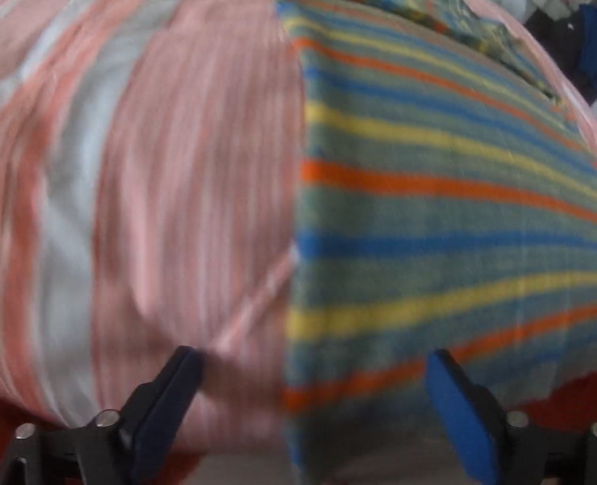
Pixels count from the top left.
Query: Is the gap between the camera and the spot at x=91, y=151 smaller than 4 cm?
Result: no
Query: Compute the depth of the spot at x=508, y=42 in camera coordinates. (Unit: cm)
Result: Somewhere near 34.7 cm.
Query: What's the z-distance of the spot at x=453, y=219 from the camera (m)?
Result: Approximately 0.135 m.
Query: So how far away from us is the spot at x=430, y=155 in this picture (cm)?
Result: That's 14.6 cm.
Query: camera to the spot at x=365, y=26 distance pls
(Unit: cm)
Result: Somewhere near 19.6 cm.
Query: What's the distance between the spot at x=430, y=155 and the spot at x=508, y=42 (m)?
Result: Around 0.424 m, point to point.
